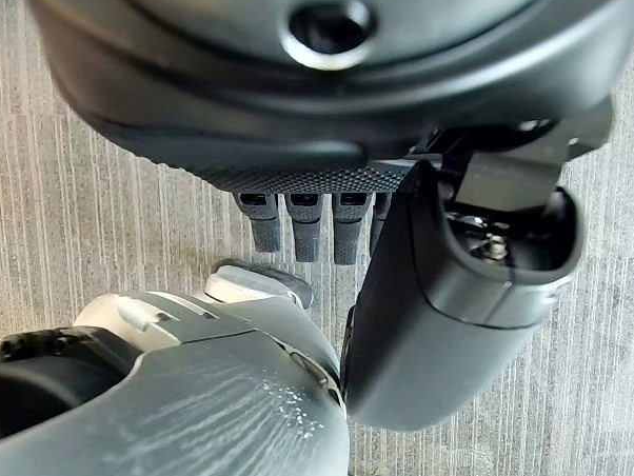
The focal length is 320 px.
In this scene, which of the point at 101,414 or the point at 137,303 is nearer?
the point at 101,414

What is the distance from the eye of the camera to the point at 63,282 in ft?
2.026

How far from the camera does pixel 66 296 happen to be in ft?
2.031

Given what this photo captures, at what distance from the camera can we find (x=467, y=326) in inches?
2.72

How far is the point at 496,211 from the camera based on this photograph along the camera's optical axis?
0.064 meters

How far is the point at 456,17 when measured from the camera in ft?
0.143

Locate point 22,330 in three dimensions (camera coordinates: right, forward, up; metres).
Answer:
(-0.565, 0.622, -0.178)

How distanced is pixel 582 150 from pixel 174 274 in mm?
621

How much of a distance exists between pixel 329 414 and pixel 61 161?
0.705 m

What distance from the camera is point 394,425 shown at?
11.1cm

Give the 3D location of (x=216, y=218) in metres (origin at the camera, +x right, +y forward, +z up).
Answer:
(-0.179, 0.578, 0.034)

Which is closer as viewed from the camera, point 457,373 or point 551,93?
point 551,93

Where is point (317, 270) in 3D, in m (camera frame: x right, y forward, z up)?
(0.001, 0.548, -0.056)

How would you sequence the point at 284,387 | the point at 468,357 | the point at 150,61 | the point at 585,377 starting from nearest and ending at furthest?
the point at 150,61, the point at 468,357, the point at 284,387, the point at 585,377

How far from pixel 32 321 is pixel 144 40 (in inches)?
31.42

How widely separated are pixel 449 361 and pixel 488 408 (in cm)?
63.4

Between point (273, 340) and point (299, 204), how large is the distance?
59mm

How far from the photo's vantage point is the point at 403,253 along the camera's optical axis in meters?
0.072

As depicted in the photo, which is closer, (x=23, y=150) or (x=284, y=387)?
(x=284, y=387)

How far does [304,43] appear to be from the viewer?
0.151 ft

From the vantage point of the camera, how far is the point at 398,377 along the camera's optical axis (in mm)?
90

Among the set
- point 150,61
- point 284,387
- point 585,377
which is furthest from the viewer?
point 585,377

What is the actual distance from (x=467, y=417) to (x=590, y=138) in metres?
0.664
